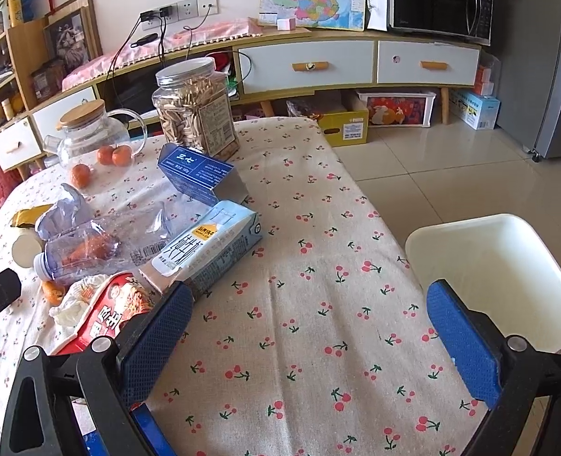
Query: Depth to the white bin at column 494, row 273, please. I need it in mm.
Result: 384
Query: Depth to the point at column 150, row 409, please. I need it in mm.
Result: 179
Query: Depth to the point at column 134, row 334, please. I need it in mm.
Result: 76
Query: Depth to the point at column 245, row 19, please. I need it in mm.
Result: 849
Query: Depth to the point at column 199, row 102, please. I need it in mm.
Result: 336
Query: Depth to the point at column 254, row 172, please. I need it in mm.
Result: 384
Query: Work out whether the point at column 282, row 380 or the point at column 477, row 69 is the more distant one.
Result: point at column 477, row 69
